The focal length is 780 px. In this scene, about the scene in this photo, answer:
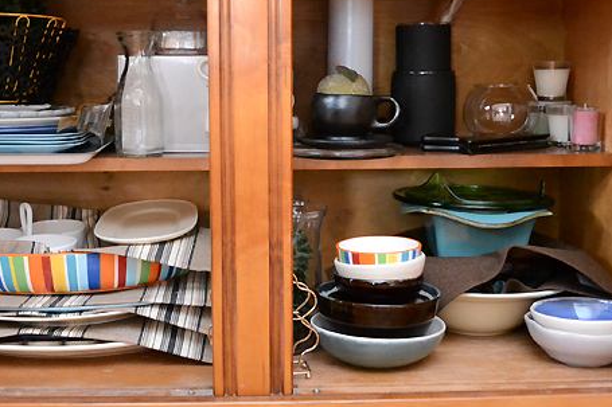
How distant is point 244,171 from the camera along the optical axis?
1.09 metres

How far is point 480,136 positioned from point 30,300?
837mm

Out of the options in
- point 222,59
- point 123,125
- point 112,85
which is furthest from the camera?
point 112,85

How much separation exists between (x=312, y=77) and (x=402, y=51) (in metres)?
0.18

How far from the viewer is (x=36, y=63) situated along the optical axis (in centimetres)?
128

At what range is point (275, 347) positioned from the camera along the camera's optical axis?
3.71 feet

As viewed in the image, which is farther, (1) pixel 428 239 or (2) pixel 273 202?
(1) pixel 428 239

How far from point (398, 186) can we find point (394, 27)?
0.31m

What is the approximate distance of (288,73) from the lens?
1.08m

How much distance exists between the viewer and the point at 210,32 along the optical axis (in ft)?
3.47

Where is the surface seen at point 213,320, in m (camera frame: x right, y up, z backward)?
(-0.13, -0.17, -1.12)

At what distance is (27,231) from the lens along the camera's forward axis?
1367 mm

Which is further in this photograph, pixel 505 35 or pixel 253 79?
pixel 505 35

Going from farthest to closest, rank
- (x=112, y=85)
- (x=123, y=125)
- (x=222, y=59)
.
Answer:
1. (x=112, y=85)
2. (x=123, y=125)
3. (x=222, y=59)

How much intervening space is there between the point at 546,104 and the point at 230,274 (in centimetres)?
70

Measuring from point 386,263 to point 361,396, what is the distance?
203mm

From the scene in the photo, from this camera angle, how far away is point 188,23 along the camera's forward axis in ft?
4.78

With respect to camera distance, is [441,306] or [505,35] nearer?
[441,306]

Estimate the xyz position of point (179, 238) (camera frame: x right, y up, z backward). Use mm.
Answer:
(-213, -58, -1310)

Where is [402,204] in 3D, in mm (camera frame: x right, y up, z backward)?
(181, -2, -1490)

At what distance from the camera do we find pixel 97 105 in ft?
4.55

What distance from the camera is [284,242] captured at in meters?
1.11

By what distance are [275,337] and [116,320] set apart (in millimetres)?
288
